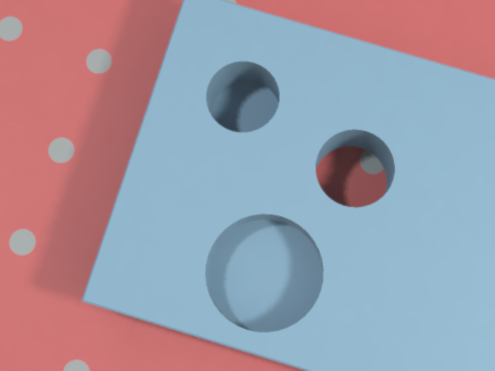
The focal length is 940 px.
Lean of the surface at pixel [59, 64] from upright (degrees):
90
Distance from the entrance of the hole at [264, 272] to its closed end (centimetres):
1.2
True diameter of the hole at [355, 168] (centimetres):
2.3
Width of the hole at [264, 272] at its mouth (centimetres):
3.4
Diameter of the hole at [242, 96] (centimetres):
2.2
